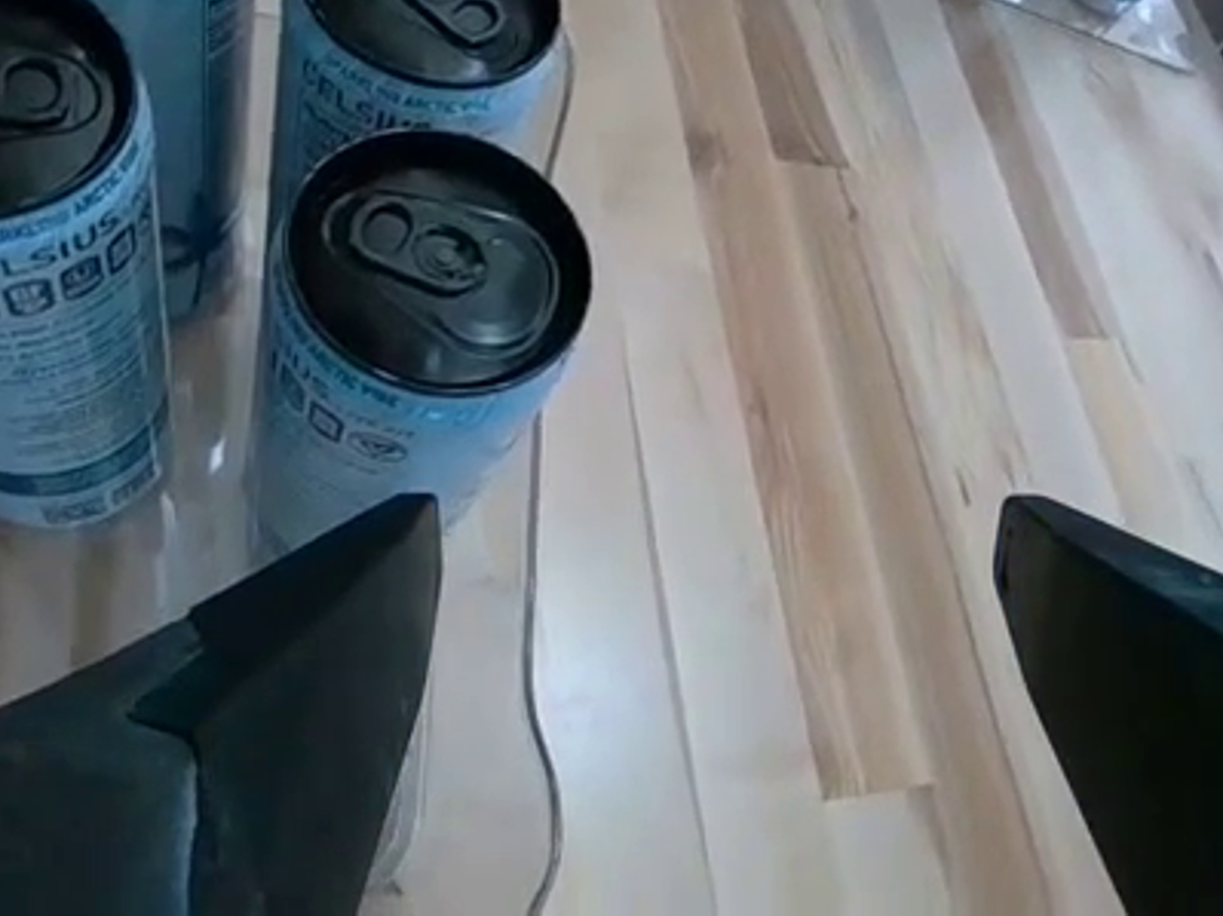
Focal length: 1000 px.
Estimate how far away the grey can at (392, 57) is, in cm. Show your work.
True size ≈ 5.5 cm
Endpoints: (284, 52), (559, 67)
Apparent size = √((559 − 284)² + (67 − 52)²) = 275 px
Depth = focal length × true size ÷ apparent size = 1000 × 5.5 ÷ 275 = 20.0 cm
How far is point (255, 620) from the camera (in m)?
0.074
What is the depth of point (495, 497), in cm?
32.9
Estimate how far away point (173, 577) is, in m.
0.284
